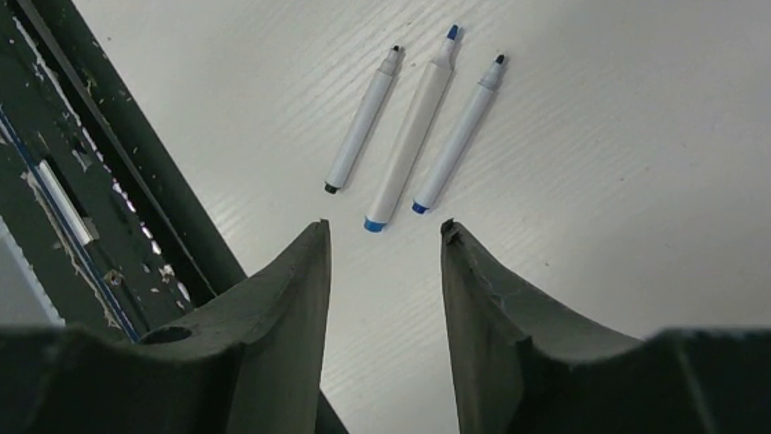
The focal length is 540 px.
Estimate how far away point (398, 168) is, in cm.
27.4
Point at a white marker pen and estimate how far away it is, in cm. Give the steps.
Location: (375, 94)
Edges: (330, 191), (398, 45)
Size in the image = √((398 − 330)² + (191 − 45)²) = 161 px
True size ≈ 8.4 cm
Depth = focal length × true size / size in the image = 540 × 8.4 / 161 = 28.2 cm
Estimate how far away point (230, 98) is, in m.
0.315
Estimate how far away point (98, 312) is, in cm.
37.2
